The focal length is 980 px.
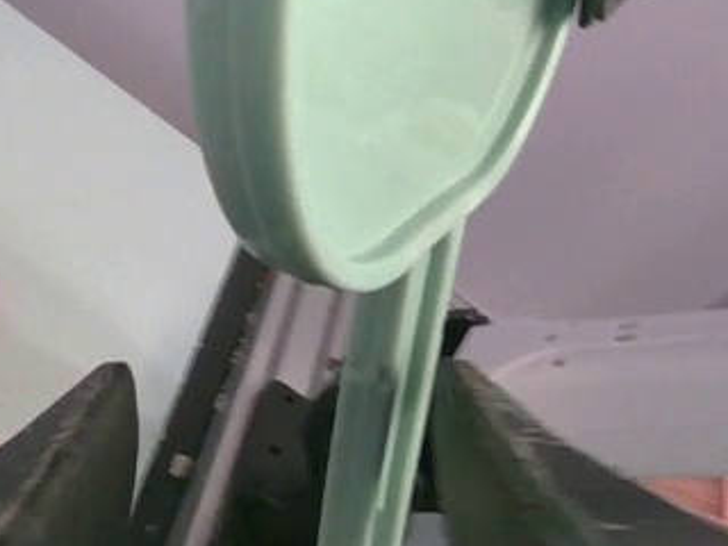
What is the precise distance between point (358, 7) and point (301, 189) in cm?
1.8

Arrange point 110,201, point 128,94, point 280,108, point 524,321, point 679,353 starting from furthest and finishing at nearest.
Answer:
point 128,94
point 110,201
point 524,321
point 679,353
point 280,108

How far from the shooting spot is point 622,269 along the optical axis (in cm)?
73.5

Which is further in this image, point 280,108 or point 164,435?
point 164,435

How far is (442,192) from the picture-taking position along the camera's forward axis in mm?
131

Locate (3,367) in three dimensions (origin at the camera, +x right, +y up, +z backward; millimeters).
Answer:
(-168, -44, -442)

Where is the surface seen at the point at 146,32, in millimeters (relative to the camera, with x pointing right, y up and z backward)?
(-151, 165, -663)

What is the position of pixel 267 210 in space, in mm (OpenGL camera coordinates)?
(-9, 6, -90)

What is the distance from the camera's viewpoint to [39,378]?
45.4cm

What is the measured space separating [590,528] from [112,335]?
1.460 feet

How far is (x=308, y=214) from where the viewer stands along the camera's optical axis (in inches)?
3.63

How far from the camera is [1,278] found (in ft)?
1.555

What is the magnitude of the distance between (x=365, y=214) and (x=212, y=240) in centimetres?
51.2

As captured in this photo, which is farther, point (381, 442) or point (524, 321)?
point (524, 321)

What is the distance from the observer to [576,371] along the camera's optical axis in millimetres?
376

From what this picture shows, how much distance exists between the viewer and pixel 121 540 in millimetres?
121

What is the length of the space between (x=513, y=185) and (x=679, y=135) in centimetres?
11.5

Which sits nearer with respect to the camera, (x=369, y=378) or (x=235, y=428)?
(x=369, y=378)

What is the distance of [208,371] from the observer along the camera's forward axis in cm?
53.4

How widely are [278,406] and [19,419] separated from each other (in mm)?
148

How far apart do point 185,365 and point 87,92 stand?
20.4 centimetres

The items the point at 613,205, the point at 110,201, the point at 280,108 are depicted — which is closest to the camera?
the point at 280,108

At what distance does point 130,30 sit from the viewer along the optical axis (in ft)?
2.175
